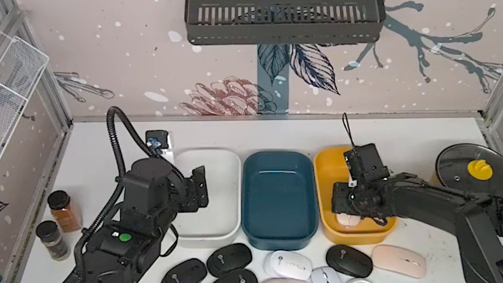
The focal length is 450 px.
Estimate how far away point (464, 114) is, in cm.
127.1
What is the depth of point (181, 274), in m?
0.927
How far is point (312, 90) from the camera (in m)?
1.217
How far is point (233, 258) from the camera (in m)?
0.944
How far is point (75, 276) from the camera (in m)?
0.536
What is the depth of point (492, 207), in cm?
58.8
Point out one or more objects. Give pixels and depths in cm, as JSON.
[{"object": "black hanging wire basket", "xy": [265, 11], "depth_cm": 106.6}, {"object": "black mouse near boxes", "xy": [342, 258], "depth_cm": 92.8}, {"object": "black mouse top", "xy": [229, 258], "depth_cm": 94.0}, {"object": "brown spice jar", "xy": [67, 215], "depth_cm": 96.7}, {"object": "teal storage box", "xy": [279, 190], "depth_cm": 107.6}]
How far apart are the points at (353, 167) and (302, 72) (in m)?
0.414
